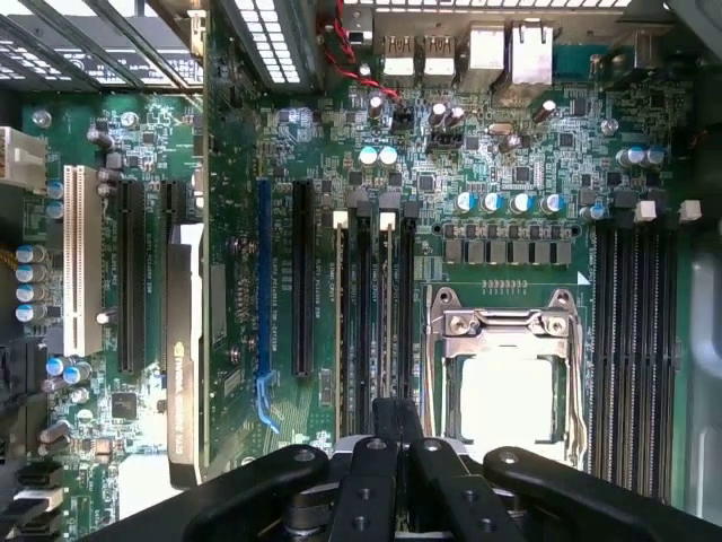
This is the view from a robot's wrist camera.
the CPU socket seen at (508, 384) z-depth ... 0.206 metres
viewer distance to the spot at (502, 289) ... 0.211 metres
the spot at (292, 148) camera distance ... 0.210 metres
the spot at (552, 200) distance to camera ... 0.204 metres
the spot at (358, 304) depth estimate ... 0.208 metres
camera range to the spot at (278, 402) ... 0.213 metres
